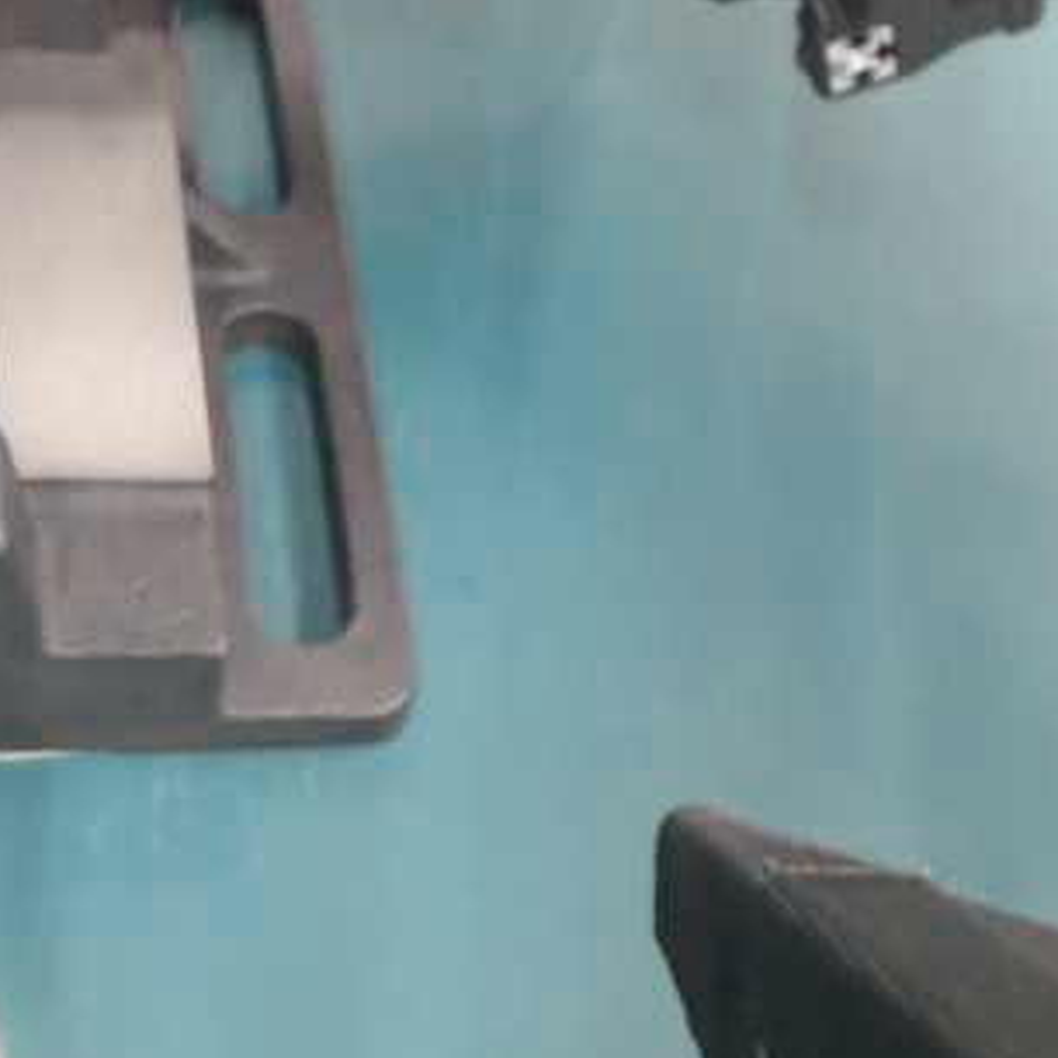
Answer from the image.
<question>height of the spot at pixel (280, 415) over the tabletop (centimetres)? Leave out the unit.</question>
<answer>0.0</answer>
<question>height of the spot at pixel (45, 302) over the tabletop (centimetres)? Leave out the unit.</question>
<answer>2.6</answer>
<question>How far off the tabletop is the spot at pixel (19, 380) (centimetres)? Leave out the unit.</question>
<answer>2.6</answer>
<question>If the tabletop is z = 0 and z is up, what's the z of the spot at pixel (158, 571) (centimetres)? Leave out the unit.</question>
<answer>2.6</answer>
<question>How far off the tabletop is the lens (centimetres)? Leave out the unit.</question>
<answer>29.0</answer>
